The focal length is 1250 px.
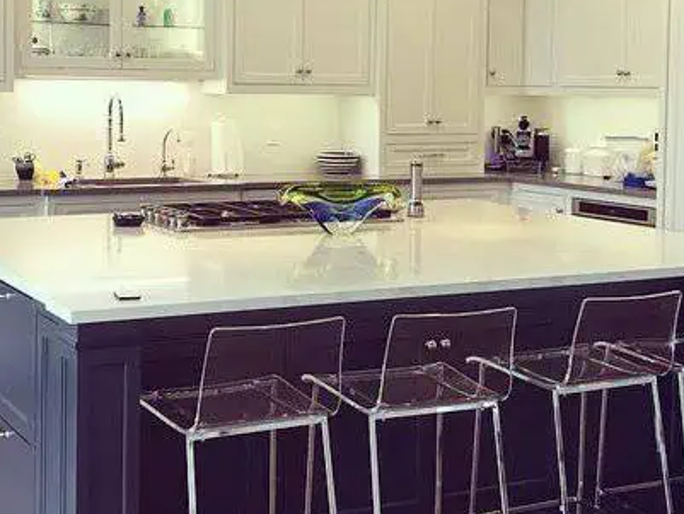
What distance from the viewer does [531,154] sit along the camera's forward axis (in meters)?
7.56

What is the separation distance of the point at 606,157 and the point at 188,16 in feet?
7.92

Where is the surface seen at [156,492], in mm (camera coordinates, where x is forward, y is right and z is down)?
(3339, -491, 617)

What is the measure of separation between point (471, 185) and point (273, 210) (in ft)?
9.01

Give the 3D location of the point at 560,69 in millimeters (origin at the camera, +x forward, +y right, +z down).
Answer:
(7040, 1234, -1063)

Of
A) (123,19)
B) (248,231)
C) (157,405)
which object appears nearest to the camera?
(157,405)

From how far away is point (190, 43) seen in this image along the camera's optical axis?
649 centimetres

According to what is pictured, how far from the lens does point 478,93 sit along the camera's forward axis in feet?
23.7

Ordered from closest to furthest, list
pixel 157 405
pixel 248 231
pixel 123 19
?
pixel 157 405, pixel 248 231, pixel 123 19

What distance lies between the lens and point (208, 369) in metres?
2.92

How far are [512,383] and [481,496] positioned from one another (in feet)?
1.20

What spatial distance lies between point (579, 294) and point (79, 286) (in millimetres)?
1521

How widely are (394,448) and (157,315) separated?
104 cm

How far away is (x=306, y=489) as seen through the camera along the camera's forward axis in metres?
3.46

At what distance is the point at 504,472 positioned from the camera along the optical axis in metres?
3.46

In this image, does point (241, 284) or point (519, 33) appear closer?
point (241, 284)

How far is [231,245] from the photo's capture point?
3857 mm

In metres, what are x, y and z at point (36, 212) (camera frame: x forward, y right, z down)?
(5.74, -1.42, -0.21)

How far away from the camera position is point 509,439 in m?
3.85

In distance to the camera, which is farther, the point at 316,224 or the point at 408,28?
the point at 408,28

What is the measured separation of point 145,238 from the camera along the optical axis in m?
3.96

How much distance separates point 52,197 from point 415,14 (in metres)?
2.38

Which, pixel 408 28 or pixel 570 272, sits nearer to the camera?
pixel 570 272
